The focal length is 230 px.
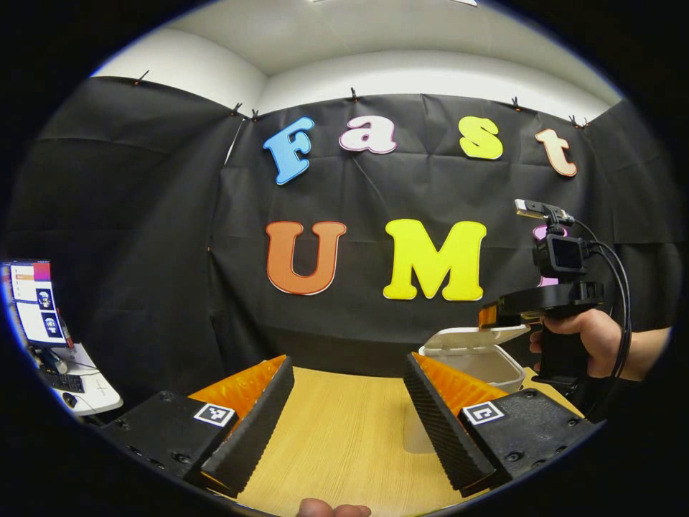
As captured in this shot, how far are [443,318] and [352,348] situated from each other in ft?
1.12

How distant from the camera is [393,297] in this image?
73.7cm

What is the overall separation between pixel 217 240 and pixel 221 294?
0.831ft

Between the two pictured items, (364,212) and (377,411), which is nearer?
(377,411)

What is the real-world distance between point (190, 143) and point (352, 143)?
2.183 ft

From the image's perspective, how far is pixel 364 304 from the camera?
75.6 cm

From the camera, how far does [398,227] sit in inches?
28.80

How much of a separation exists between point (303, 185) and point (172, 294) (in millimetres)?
666

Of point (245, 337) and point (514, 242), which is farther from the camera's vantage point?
point (245, 337)

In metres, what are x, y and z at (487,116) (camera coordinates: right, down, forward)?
(0.556, -0.645, 0.605)

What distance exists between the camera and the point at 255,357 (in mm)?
836

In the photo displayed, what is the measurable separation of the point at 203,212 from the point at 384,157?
736mm

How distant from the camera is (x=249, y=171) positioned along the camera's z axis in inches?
33.65

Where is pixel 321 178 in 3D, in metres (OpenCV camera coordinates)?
(-0.084, -0.333, 0.793)

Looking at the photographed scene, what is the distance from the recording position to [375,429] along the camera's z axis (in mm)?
468

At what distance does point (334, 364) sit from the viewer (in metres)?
0.78

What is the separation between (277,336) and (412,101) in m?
1.20

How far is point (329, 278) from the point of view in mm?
781

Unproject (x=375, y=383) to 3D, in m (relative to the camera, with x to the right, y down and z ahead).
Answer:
(0.111, 0.522, 0.722)

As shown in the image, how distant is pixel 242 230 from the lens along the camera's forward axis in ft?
2.74

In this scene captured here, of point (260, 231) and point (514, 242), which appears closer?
point (514, 242)
